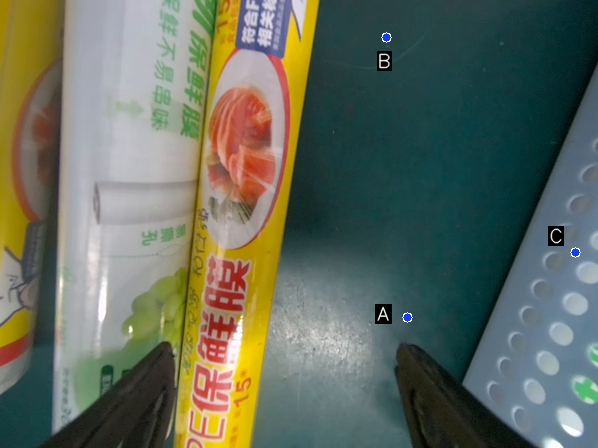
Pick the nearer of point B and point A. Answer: point B
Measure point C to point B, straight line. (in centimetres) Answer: 13.0
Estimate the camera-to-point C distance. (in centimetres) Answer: 12.2
